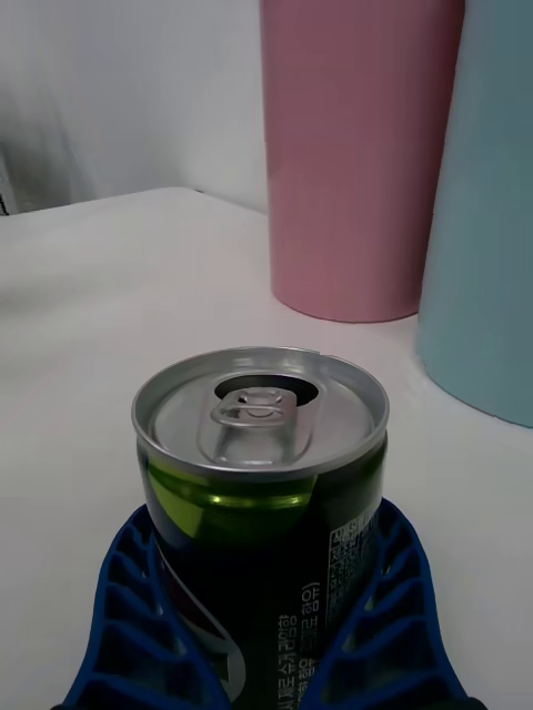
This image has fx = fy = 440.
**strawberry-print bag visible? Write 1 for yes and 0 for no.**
0

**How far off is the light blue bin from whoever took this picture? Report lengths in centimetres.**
21.5 centimeters

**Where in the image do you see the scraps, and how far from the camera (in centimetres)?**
no scraps visible

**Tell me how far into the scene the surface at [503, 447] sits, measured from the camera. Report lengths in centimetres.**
23.5 centimeters

